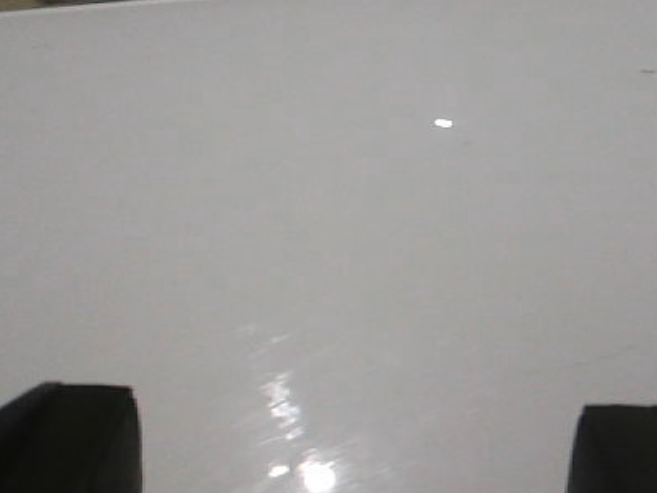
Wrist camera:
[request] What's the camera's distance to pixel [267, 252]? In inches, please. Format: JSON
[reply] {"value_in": 20.2}
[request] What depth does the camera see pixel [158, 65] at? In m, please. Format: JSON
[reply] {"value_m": 0.675}
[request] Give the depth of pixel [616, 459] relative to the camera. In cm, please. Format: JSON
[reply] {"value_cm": 9.3}
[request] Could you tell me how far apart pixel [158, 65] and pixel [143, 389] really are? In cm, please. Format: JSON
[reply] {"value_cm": 32.3}
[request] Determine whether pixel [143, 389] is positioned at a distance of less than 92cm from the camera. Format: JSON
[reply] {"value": true}
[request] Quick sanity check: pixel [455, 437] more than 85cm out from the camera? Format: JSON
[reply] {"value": false}
